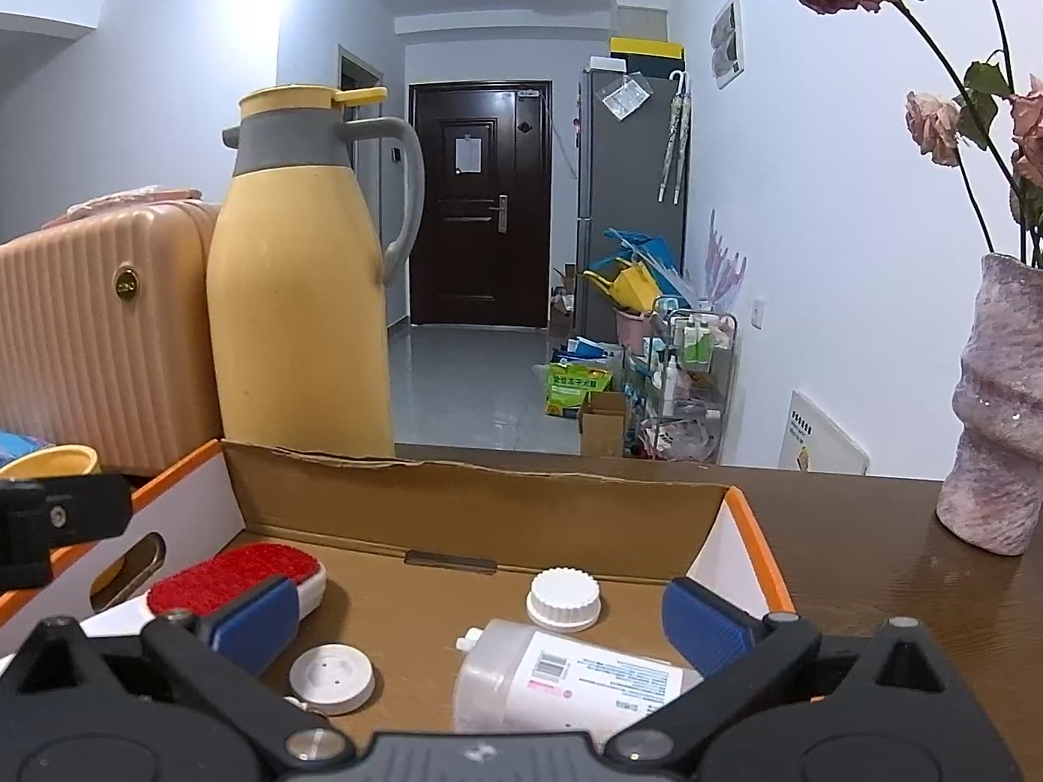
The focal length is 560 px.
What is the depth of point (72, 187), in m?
2.376
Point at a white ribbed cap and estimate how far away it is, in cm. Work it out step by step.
Position in the image: (563, 597)
Edge pixels: (526, 600), (601, 600)
Size in the image = 601 - 526 = 75 px
True size ≈ 4.0 cm
Depth = focal length × true size / size in the image = 560 × 4.0 / 75 = 29.9 cm
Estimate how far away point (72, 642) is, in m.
0.067
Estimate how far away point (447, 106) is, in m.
3.946
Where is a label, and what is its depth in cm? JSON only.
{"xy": [556, 681], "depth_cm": 17.1}
